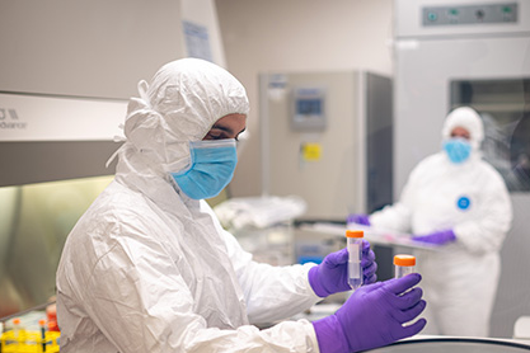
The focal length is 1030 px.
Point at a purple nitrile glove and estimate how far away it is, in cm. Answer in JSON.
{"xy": [371, 318], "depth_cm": 176.2}
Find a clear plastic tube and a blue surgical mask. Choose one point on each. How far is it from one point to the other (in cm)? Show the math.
Clear plastic tube: pixel (355, 258), depth ≈ 204.2 cm
Blue surgical mask: pixel (207, 168), depth ≈ 196.7 cm
Offset in the image plane ≈ 33.4 cm
Depth offset = 204.2 - 196.7 = 7.5 cm
Total distance = √(offset in the image plane² + depth offset²) = √(33.4² + 7.5²) = 34.2 cm
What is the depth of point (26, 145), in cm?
221.6
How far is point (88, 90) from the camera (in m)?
2.381
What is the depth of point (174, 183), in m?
1.998
